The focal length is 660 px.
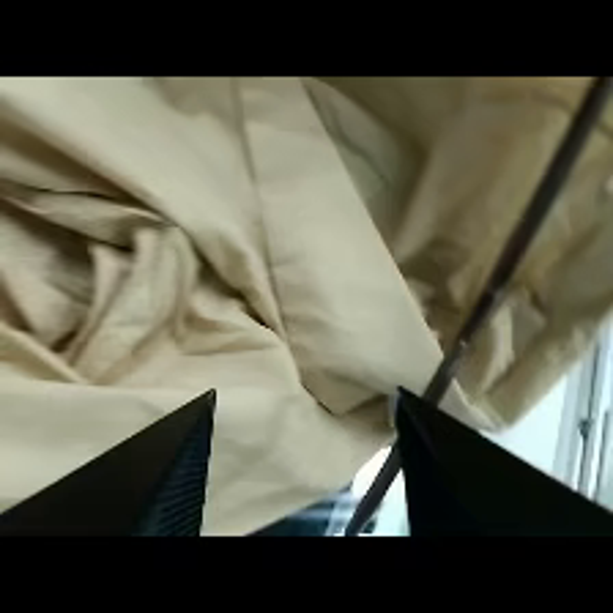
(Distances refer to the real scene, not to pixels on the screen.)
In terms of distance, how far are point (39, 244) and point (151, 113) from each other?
7.4cm

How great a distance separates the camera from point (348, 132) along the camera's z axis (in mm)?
337

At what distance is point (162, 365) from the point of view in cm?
28.1

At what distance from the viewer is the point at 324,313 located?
0.293 metres

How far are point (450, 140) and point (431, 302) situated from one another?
88mm

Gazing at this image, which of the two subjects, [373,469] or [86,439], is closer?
[86,439]

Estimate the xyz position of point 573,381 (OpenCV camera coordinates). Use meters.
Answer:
(0.192, 0.043, 0.437)

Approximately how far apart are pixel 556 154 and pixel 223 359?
0.177 meters

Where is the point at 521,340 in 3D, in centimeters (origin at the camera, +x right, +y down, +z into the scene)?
(12.4, 1.2, 34.6)

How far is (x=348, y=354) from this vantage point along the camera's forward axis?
29.4cm

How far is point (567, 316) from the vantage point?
33.7 cm

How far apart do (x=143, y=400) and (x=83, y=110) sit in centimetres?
11.7

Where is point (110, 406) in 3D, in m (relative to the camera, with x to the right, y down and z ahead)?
(-0.068, 0.035, 0.256)

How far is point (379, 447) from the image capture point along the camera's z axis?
338 millimetres

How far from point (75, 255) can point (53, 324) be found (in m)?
0.031

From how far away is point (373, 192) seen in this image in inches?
13.68

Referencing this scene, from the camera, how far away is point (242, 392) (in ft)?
0.916

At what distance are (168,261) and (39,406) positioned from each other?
7.6cm

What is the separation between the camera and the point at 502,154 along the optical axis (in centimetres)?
30.7
